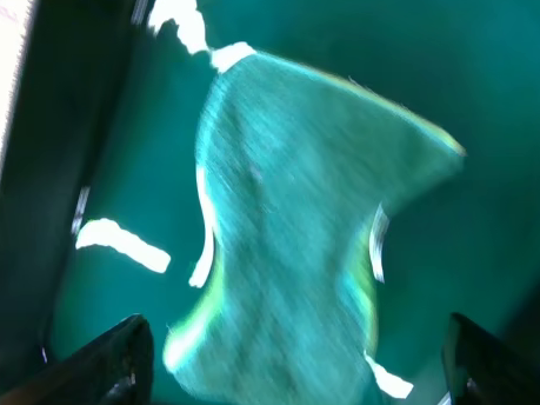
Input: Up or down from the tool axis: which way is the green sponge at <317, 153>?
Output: up
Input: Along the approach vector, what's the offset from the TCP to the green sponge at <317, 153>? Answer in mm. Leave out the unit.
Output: 28
